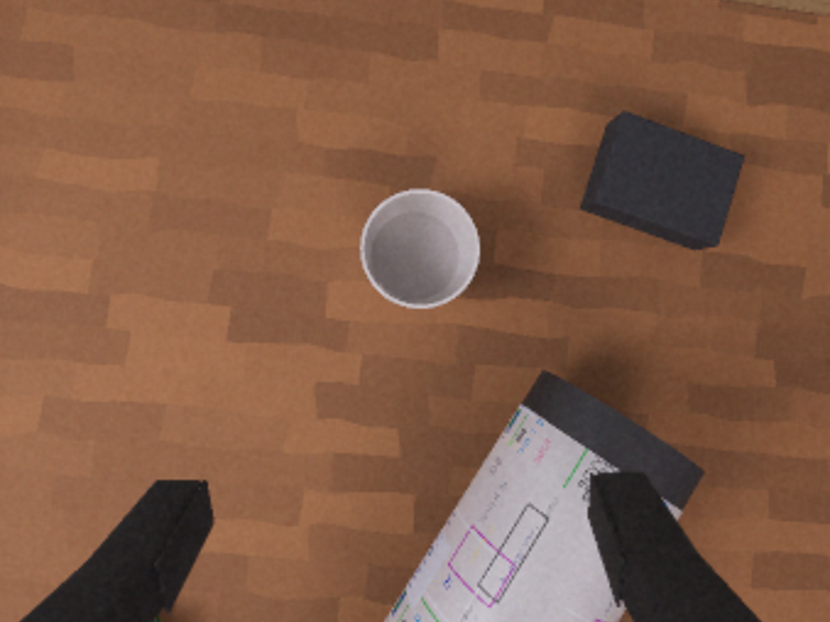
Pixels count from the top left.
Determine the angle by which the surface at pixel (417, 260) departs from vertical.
90 deg

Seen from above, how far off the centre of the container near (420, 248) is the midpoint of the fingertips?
56mm

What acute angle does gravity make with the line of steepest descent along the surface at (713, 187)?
90 deg

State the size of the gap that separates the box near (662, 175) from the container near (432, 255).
52mm

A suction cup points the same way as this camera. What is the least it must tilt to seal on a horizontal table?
3 deg

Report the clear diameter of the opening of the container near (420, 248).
40mm

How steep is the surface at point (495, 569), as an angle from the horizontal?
39 deg

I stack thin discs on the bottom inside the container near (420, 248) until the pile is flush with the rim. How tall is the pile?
31mm

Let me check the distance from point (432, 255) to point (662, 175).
98mm

